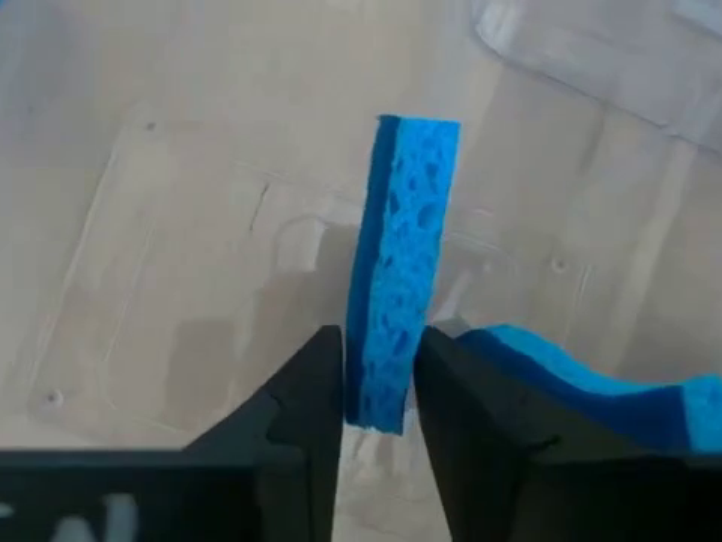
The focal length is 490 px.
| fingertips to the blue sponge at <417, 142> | 1.9 inches |
